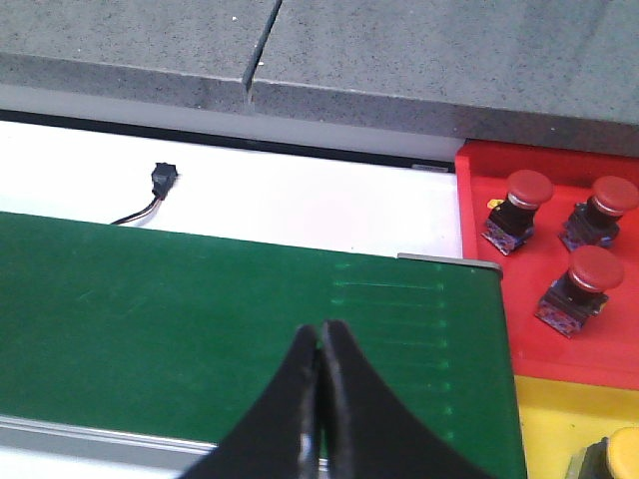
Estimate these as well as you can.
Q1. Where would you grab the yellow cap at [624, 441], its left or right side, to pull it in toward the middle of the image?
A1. left

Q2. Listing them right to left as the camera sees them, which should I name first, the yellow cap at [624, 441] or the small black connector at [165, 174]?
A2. the yellow cap

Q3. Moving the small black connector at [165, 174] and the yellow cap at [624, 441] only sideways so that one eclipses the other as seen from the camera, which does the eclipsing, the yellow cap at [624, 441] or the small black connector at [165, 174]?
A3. the yellow cap

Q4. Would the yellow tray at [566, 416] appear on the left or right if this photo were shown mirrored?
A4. left

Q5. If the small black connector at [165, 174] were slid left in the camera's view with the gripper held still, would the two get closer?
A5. no

